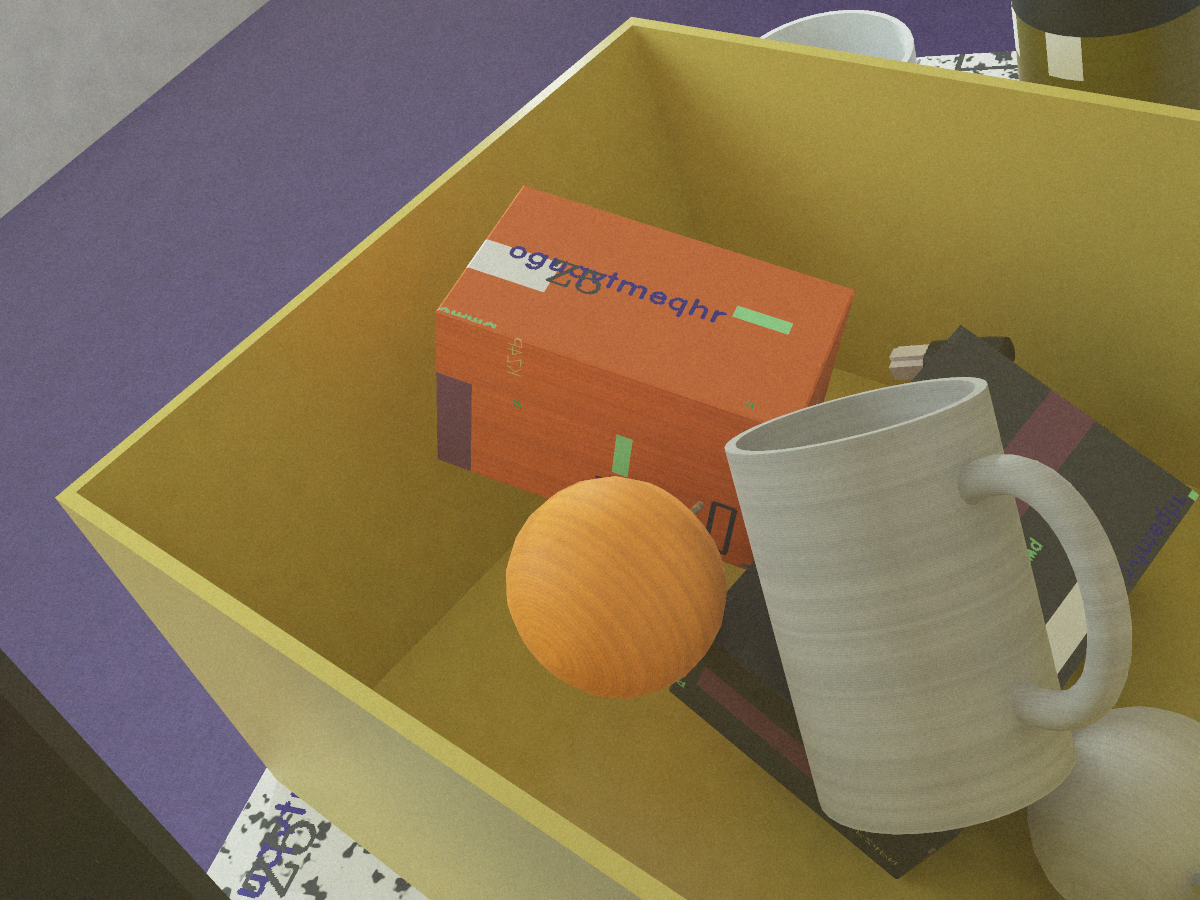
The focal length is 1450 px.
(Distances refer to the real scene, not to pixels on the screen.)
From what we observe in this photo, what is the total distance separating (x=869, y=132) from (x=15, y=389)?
2180 mm

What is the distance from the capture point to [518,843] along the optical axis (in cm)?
35.7

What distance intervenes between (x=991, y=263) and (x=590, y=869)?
31.5 cm

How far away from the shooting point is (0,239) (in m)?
2.845

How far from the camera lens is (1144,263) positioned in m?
0.497

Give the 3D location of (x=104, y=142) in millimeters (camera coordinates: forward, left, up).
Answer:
(3025, 1035, 642)

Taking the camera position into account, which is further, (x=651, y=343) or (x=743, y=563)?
(x=743, y=563)

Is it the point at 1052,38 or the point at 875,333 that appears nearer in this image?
the point at 1052,38

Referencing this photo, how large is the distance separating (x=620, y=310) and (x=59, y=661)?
165.3cm

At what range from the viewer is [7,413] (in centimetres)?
238.9

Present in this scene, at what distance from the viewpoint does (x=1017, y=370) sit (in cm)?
50.2

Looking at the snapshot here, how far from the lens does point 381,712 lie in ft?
1.211

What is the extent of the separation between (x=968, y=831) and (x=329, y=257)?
2097mm

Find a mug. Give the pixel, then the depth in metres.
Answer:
[923,604], 0.358 metres

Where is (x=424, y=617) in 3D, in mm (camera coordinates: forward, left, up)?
(613, 74, -71)

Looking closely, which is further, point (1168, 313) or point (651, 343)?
point (1168, 313)

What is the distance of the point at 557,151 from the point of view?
1.919ft

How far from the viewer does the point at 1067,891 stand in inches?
16.67
